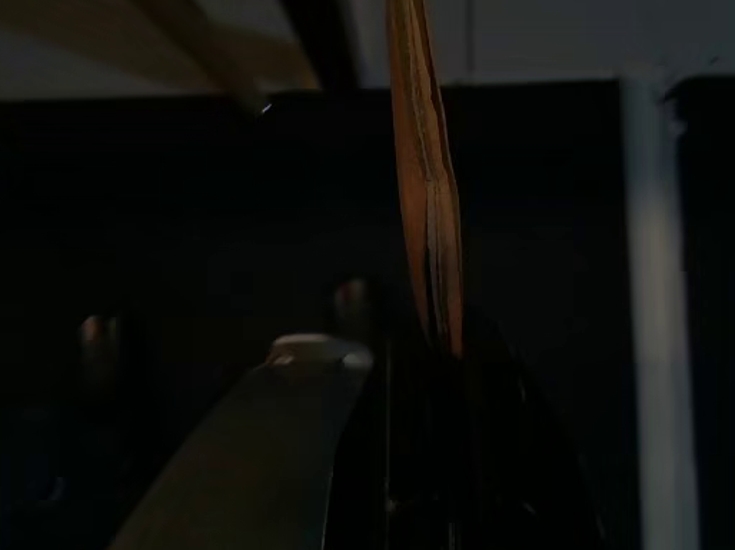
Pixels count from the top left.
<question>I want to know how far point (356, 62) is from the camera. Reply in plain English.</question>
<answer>0.541 metres, roughly.</answer>
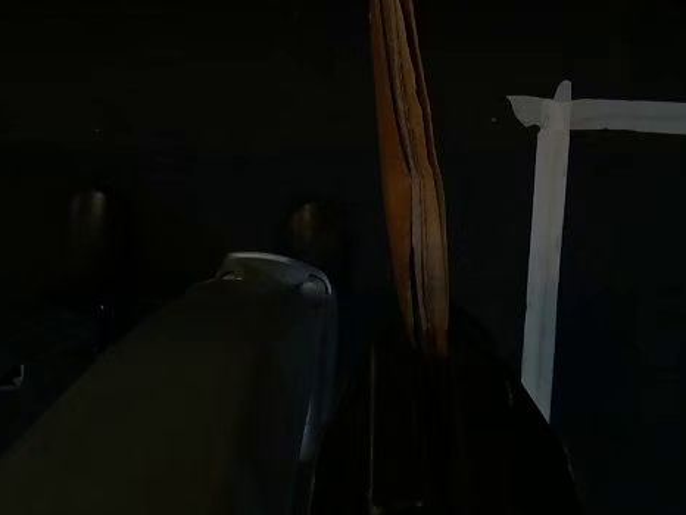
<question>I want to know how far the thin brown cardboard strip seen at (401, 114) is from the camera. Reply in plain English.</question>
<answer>0.079 metres, roughly.</answer>
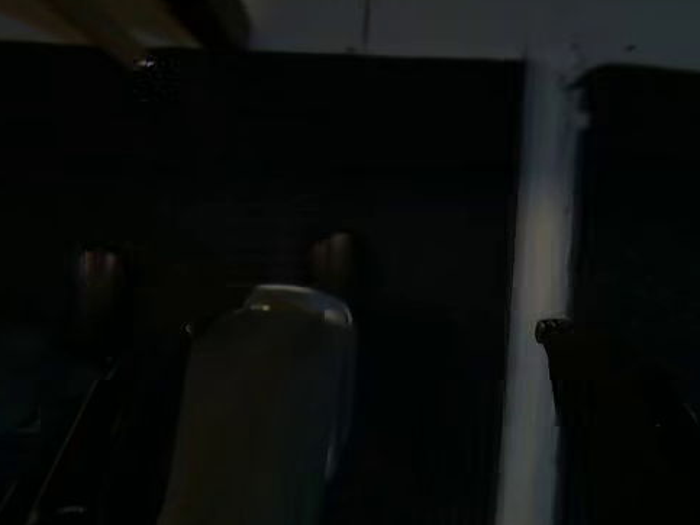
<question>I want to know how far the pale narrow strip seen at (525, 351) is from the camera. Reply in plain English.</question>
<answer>0.648 metres, roughly.</answer>
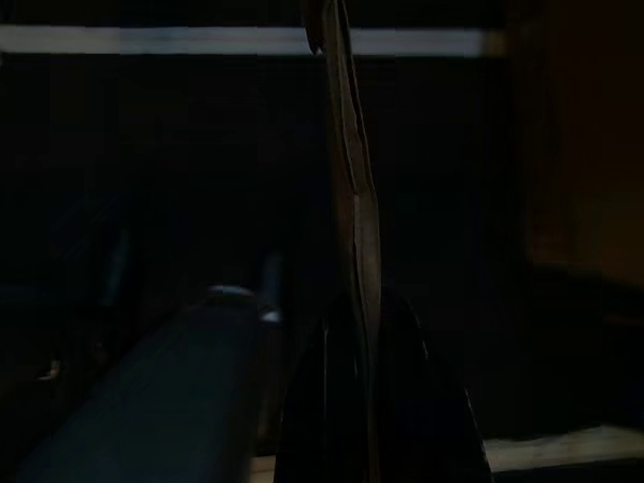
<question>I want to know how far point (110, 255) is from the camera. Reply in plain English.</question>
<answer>0.594 metres, roughly.</answer>
